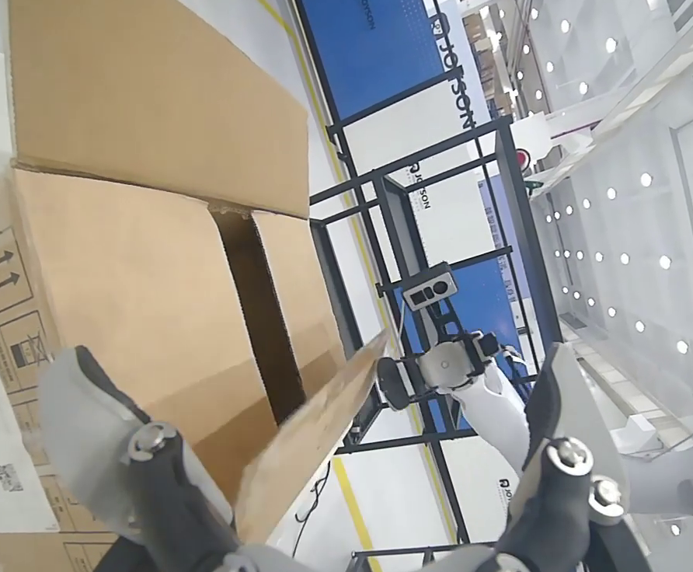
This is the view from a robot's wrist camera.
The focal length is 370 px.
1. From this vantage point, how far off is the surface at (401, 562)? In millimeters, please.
The camera is 1990 millimeters from the surface at (401, 562).
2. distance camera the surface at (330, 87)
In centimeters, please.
Its depth is about 319.3 centimeters.
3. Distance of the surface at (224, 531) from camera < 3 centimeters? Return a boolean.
False
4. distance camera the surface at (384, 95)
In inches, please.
It's roughly 121.8 inches from the lens.
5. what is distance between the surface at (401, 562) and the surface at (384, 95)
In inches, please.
It comes to 130.9 inches.
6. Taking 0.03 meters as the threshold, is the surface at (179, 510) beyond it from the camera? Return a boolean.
True
